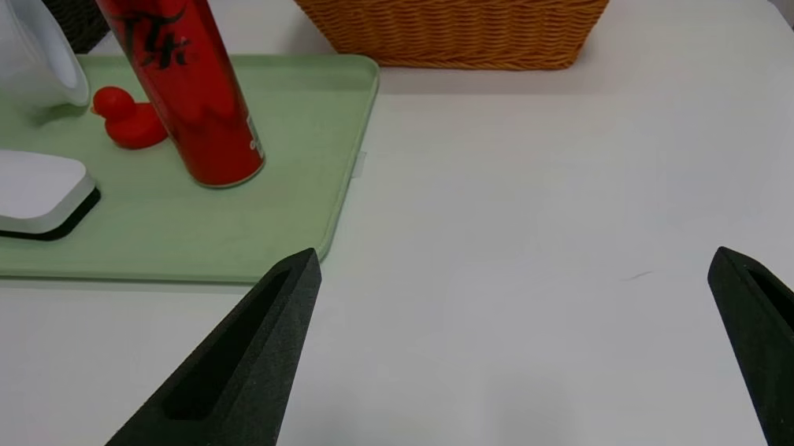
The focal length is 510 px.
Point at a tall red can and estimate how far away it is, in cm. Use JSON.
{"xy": [165, 30], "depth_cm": 28.5}
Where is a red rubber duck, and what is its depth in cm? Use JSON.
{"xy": [134, 127], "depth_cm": 39.6}
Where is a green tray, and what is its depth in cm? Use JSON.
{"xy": [168, 230], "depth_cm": 34.9}
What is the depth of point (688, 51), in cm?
48.6
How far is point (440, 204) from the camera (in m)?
0.362
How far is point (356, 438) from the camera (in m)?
0.257
